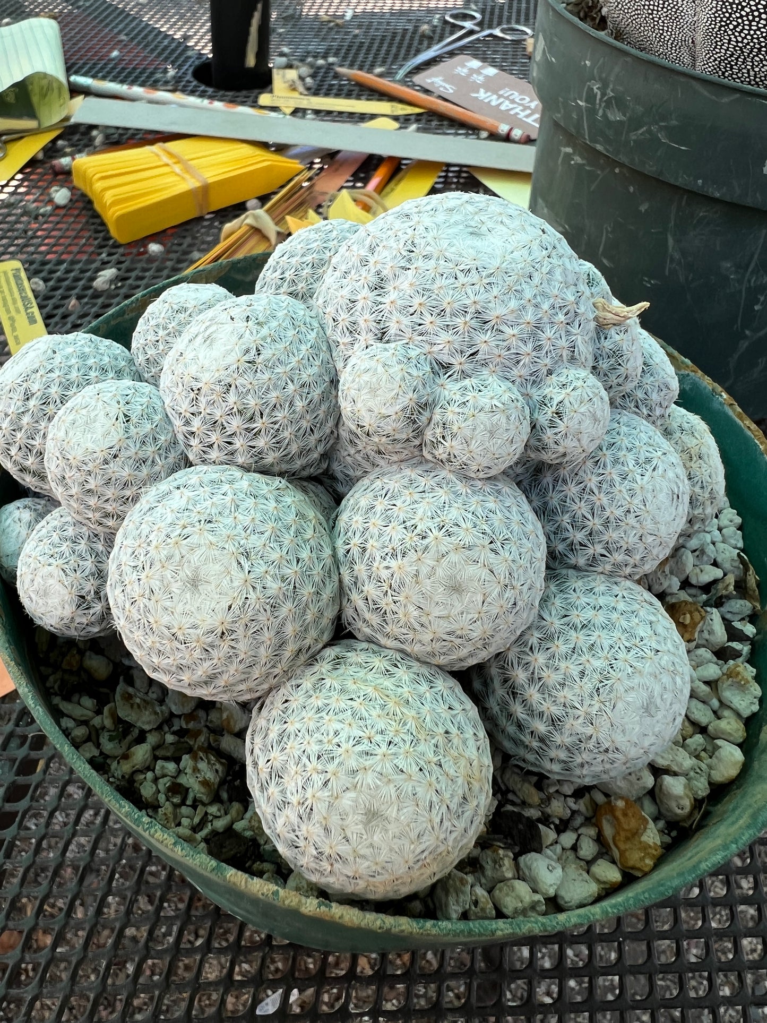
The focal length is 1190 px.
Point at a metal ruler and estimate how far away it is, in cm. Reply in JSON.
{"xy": [309, 133], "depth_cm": 76.5}
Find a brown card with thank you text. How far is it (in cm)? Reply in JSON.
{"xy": [485, 91], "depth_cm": 81.1}
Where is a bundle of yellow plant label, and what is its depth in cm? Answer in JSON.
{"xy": [177, 181], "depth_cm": 71.8}
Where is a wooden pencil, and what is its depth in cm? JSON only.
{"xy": [433, 104], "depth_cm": 79.3}
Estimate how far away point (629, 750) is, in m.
0.440
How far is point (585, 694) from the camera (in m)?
0.439
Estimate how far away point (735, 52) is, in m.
0.540
